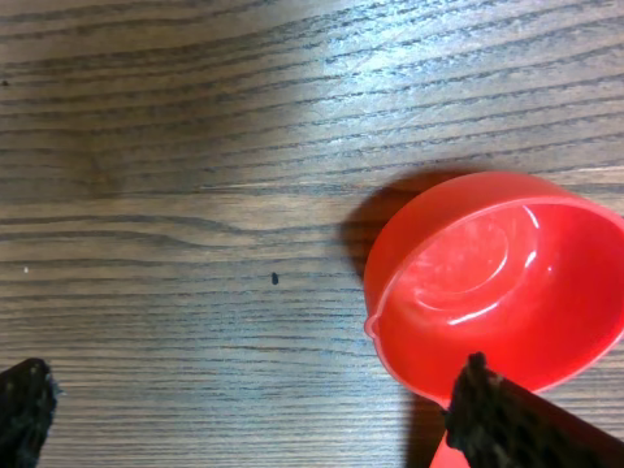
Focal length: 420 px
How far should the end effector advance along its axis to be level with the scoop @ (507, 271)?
39mm.
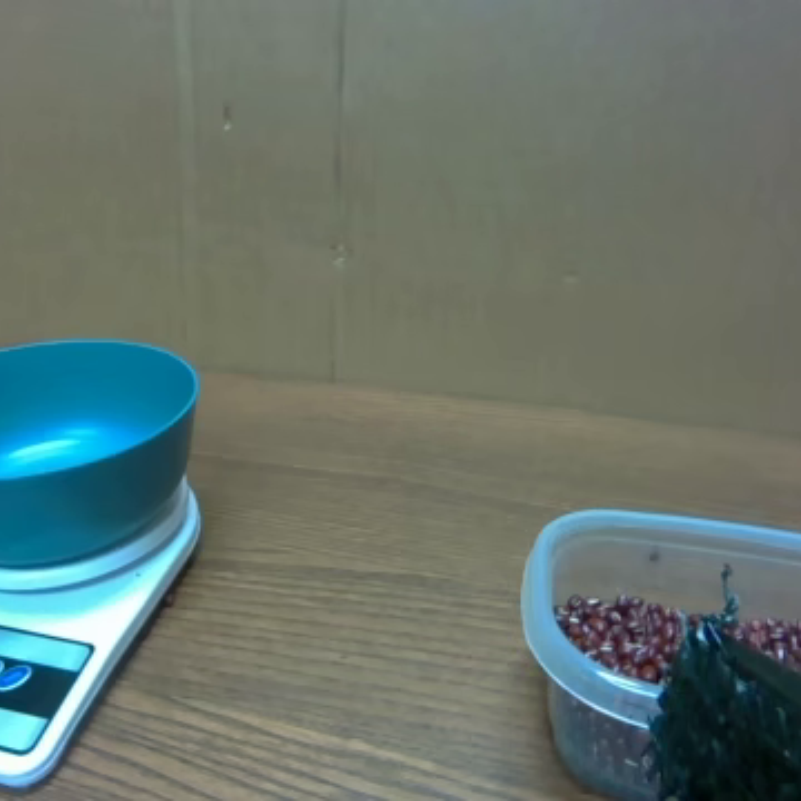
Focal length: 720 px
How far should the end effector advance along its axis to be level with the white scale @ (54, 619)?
195mm.
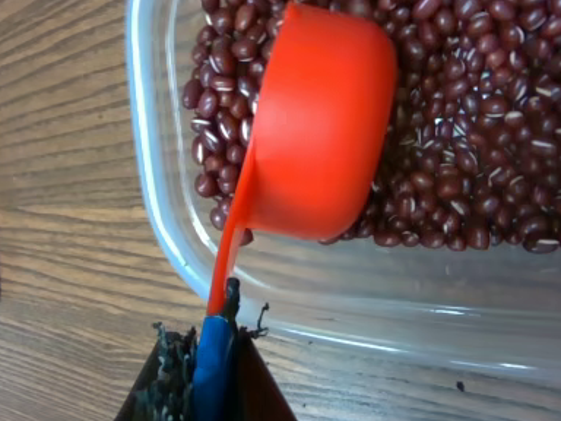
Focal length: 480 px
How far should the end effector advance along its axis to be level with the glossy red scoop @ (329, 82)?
36mm.
